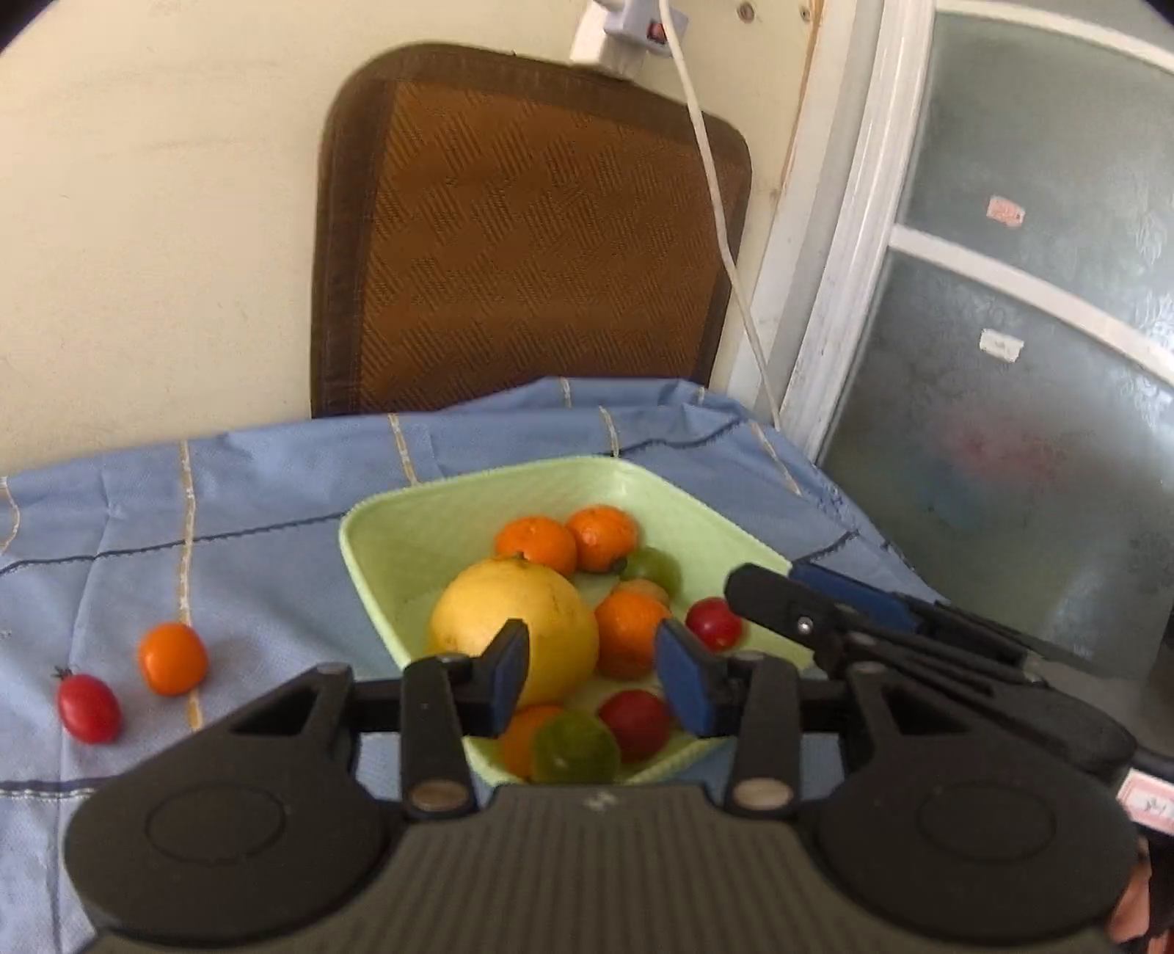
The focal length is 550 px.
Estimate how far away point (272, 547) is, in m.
0.273
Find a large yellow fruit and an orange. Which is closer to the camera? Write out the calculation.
Large yellow fruit: pixel (495, 591), depth ≈ 18.8 cm
Orange: pixel (605, 531), depth ≈ 28.6 cm
Compare the depths: 18.8 < 28.6
Closer to the camera: large yellow fruit
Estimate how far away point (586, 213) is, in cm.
37.8
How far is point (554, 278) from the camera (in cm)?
39.9
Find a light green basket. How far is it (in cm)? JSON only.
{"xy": [405, 541], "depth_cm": 25.0}
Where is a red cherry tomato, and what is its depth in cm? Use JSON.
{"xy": [711, 621], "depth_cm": 23.1}
